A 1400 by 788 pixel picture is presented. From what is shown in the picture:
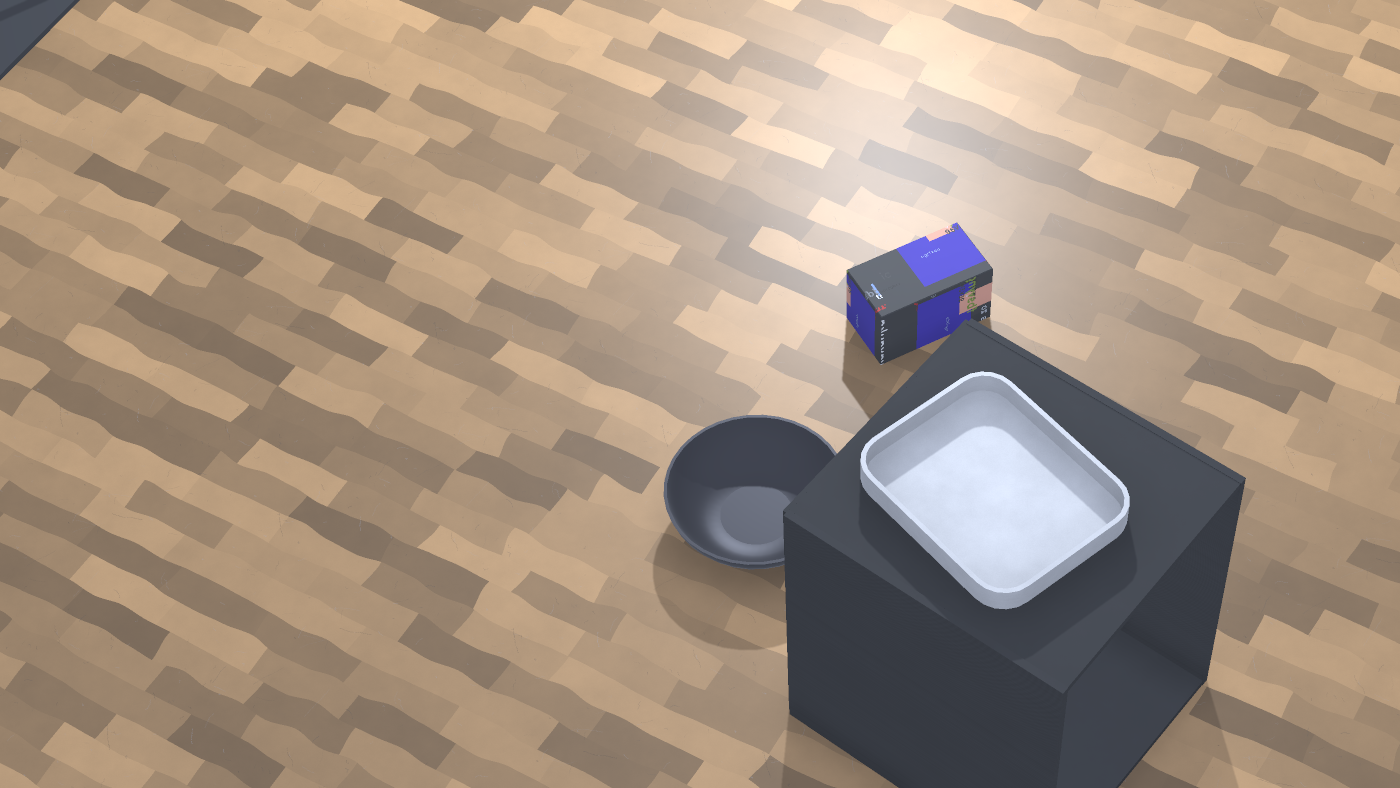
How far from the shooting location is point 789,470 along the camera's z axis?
8.687 ft

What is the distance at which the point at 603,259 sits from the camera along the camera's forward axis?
2828mm

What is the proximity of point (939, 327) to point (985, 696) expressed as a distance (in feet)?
1.927

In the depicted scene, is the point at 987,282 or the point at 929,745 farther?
the point at 987,282

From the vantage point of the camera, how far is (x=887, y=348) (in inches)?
106.92

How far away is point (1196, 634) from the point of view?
2450 millimetres

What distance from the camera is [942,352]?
2349 millimetres

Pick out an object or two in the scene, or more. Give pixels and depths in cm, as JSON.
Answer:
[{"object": "box", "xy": [918, 293], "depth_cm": 268.9}]

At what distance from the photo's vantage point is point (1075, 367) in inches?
107.10

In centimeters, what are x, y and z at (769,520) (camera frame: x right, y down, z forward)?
(6.5, 11.8, 262.1)

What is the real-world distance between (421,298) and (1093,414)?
2.592 feet

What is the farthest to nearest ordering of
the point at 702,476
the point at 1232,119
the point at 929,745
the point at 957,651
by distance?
1. the point at 1232,119
2. the point at 702,476
3. the point at 929,745
4. the point at 957,651

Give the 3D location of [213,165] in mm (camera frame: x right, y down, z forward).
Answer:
(-505, -237, 2927)

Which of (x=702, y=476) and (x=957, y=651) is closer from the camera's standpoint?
(x=957, y=651)

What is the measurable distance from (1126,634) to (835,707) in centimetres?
28.9

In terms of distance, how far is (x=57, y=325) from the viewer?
2.805 metres

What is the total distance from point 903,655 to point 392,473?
0.622 meters

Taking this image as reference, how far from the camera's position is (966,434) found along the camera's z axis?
2.292 meters
